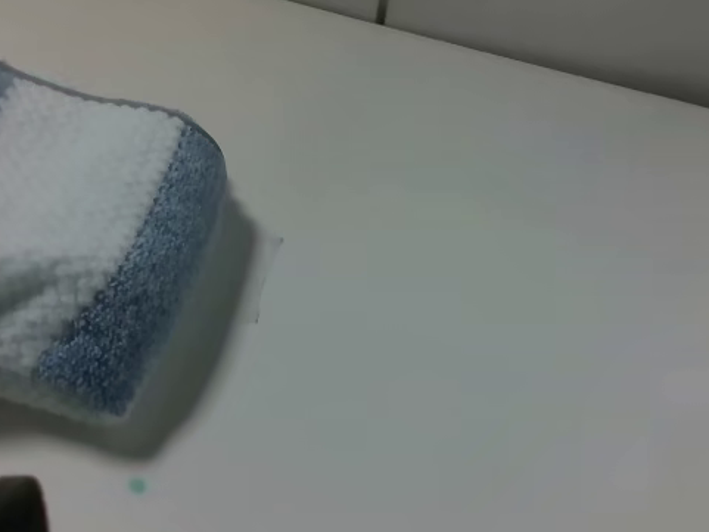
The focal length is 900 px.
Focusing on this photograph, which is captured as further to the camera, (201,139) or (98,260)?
(201,139)

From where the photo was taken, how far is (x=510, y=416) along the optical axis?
0.455 m

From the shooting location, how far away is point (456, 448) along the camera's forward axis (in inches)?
17.24

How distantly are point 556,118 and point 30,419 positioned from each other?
402 mm

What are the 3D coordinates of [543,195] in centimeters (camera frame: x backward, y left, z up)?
(-57.6, -12.1, 4.5)

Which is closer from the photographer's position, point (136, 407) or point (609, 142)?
point (136, 407)

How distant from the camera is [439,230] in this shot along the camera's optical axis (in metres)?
0.541

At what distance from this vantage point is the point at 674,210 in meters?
0.584

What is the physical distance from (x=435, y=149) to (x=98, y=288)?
0.272 m

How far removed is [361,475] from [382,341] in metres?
0.082

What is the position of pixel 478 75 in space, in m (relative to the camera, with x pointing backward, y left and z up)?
(-0.654, -0.089, 0.137)

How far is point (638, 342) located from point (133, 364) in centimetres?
27.7

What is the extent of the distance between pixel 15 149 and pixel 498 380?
26.9 cm

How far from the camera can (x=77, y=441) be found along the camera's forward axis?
0.414 m

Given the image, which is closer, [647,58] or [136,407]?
[136,407]

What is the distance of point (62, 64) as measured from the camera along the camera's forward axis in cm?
59.7

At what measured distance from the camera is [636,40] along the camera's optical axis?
64.0 centimetres

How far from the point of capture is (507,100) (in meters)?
0.640

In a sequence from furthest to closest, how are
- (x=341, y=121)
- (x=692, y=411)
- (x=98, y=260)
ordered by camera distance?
(x=341, y=121), (x=692, y=411), (x=98, y=260)

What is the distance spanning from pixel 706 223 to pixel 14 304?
42.1cm

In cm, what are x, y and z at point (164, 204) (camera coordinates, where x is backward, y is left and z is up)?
(-44.1, 9.2, 3.0)

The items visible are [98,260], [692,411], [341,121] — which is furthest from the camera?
[341,121]

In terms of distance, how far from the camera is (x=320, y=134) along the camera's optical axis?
587mm
